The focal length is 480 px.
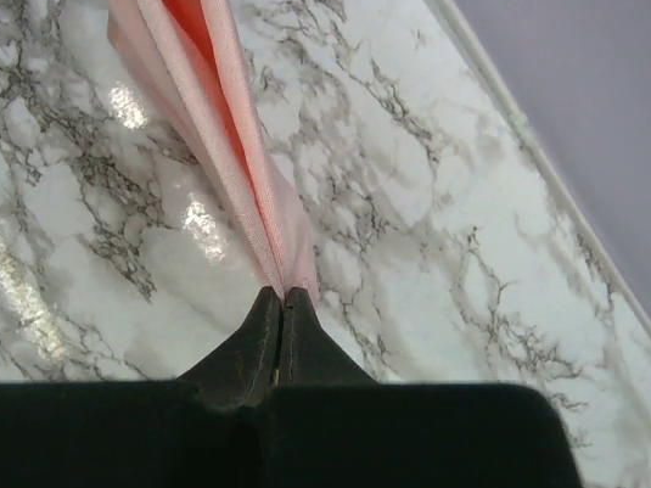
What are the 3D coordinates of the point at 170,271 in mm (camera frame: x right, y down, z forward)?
(-116, 21, 355)

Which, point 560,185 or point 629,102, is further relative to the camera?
point 560,185

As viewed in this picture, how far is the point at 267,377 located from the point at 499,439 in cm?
5.6

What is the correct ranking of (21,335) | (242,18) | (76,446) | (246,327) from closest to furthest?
1. (76,446)
2. (246,327)
3. (21,335)
4. (242,18)

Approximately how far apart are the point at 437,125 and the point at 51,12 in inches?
12.69

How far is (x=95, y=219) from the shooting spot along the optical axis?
0.35 meters

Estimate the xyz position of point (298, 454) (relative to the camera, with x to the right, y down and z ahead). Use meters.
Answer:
(-0.002, 0.014, 0.031)

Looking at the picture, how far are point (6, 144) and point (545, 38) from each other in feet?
1.34

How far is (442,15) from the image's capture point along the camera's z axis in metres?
0.42

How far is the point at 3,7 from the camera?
13.93 inches

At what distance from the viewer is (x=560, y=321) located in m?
0.40

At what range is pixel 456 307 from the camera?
38.9 cm

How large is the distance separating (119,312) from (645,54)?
1.271ft

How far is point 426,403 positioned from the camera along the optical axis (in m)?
0.03

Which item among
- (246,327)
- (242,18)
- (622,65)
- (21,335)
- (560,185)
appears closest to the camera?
(246,327)

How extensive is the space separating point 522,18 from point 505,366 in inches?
10.72

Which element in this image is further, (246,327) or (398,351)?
(398,351)

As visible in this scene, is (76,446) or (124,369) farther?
(124,369)

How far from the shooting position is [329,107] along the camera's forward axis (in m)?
0.39

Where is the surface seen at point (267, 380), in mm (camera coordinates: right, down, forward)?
(-10, 23, 81)

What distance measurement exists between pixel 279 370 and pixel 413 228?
0.32 m

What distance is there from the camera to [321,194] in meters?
0.38

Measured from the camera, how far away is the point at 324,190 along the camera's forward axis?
38.1 centimetres
